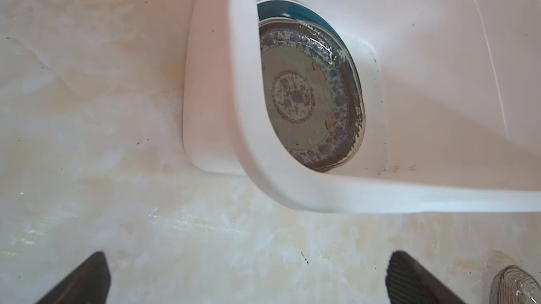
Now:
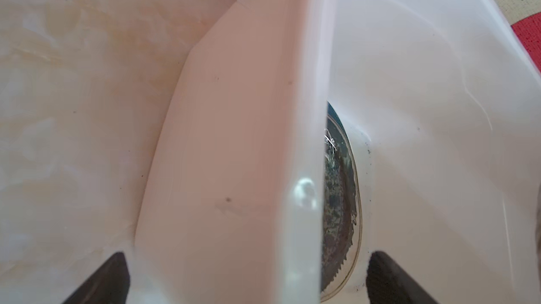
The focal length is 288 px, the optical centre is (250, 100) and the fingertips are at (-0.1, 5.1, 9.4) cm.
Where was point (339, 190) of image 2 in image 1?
[343, 91]
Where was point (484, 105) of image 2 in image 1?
out of view
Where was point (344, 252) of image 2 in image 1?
[352, 137]
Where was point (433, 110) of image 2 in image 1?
[420, 1]
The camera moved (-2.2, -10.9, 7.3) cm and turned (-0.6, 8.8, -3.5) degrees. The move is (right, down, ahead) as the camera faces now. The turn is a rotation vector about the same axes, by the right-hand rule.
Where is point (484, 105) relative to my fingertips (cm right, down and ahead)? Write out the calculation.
Match in image 1: out of view, so can't triangulate
Depth by eye ≈ 25.5 cm
Right of the camera = (x - centre x) · depth / focal length = (484 - 250) · 25.5 / 288 = 20.7 cm
Down from the camera = (y - centre y) · depth / focal length = (105 - 100) · 25.5 / 288 = 0.4 cm
From the fingertips = (right, down, depth) - fingertips = (20.7, 0.4, 25.5) - (-0.1, 5.1, 9.4) = (20.8, -4.7, 16.1) cm
Between the fingers? no
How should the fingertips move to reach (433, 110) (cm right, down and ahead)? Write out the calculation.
Match in image 1: (420, 1)
Lens distortion: small, but non-square pixels can throw off triangulation
Depth by eye ≈ 28.6 cm
Right of the camera ≈ 18.3 cm
Down from the camera ≈ 0.9 cm
From the fingertips = (right, down, depth) - fingertips = (18.3, 0.9, 28.6) - (-0.1, 5.1, 9.4) = (18.4, -4.2, 19.2) cm
Between the fingers? no
